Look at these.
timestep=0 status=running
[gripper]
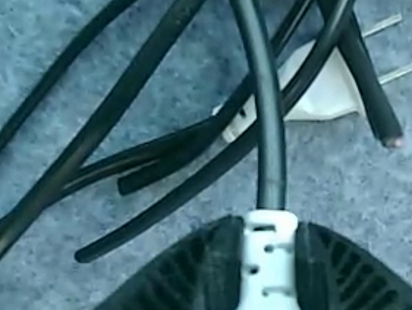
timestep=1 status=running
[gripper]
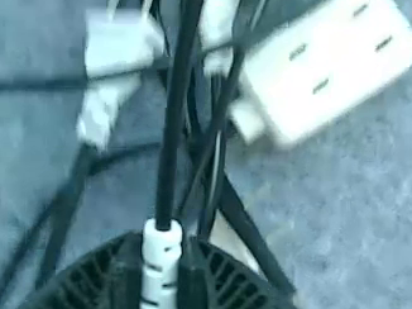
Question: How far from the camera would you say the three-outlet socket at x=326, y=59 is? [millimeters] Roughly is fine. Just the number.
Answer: 169

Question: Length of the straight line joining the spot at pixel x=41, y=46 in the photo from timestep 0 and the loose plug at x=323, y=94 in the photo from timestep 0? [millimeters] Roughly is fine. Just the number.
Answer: 72

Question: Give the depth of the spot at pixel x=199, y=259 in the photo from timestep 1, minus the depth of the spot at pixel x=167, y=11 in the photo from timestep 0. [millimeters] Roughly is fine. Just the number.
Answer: -40

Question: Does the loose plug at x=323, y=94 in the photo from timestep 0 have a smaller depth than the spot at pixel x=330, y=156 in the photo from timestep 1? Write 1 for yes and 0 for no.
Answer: 1

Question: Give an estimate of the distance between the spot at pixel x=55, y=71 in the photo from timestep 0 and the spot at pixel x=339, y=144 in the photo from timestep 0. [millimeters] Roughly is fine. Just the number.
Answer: 73

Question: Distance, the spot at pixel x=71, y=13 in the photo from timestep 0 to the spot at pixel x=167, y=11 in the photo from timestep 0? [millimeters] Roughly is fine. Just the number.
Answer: 28

